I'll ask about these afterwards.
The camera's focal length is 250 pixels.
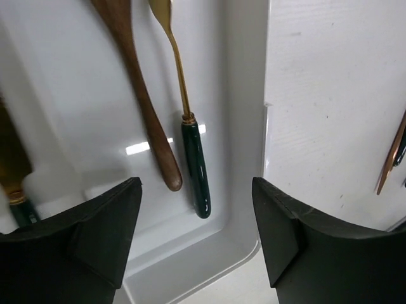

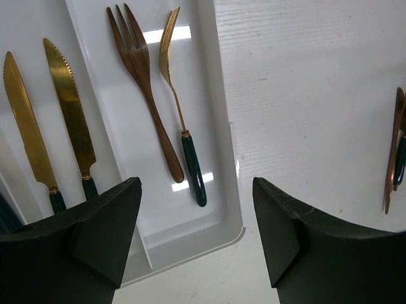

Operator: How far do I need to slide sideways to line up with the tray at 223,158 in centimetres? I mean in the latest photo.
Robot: Right by 2.7 cm.
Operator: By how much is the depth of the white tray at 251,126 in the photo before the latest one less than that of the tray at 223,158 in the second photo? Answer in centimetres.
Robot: 11.6 cm.
